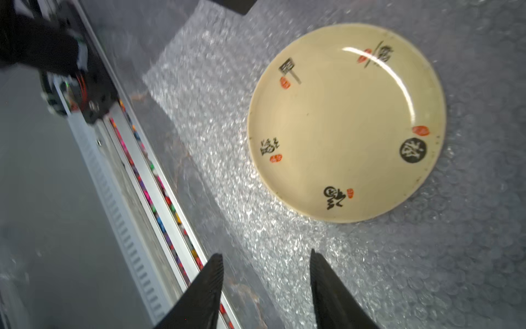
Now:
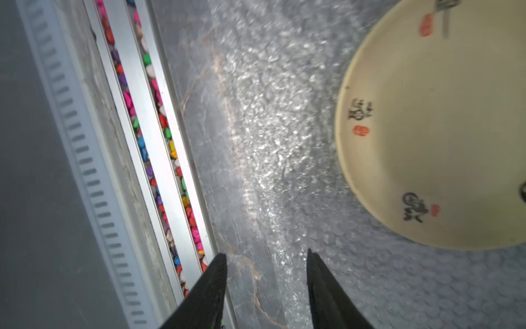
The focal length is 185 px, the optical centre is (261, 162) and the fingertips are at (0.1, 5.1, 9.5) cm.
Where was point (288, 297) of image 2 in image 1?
[282, 309]
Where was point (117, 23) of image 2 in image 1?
[133, 153]
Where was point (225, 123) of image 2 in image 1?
[201, 187]
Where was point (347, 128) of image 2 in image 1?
[264, 160]
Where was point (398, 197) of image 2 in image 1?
[321, 194]
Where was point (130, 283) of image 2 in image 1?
out of view
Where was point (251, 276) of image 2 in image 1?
[252, 300]
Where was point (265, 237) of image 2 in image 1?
[250, 261]
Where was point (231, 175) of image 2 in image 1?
[214, 220]
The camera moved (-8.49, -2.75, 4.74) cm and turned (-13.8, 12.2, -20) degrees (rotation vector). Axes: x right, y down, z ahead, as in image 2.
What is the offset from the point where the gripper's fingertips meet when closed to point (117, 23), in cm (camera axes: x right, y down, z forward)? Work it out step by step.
Match in image 1: (133, 153)
Lens distortion: small
Without the rotation = (133, 153) rotated by (13.8, -12.2, 20) degrees = (73, 35)
Shift in x = 73 - 117 = -44 px
Pixels from centre = 73 - 261 = -188 px
Depth = (focal length * move right - pixels from centre * move ahead) / shift = (185 * (-8.49) - (-188) * 4.74) / (-44) = (-1570.65 - (-891.12)) / (-44) = -679.53 / (-44) = 15.4 cm
Right of the camera ~ -12.1 cm
Down from the camera ~ -10.8 cm
Offset = (right, down, depth) - fingertips = (-12.1, -10.8, 15.4) - (0.1, 5.1, 9.5) = (-12.2, -15.9, 5.9) cm
Would closing now pinch that exact spot? no
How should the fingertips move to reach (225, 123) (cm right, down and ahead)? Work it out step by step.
Match in image 1: (201, 187)
Lens distortion: small
Without the rotation = (201, 187) rotated by (13.8, -12.2, 20) degrees = (156, 111)
Shift in x = 156 - 225 = -69 px
Pixels from centre = 156 - 261 = -105 px
Depth = (focal length * move right - pixels from centre * move ahead) / shift = (185 * (-8.49) - (-105) * 4.74) / (-69) = (-1570.65 - (-497.7)) / (-69) = -1072.95 / (-69) = 15.6 cm
Right of the camera ~ -3.1 cm
Down from the camera ~ -3.0 cm
Offset = (right, down, depth) - fingertips = (-3.1, -3.0, 15.6) - (0.1, 5.1, 9.5) = (-3.2, -8.1, 6.1) cm
Would closing now pinch that exact spot? no
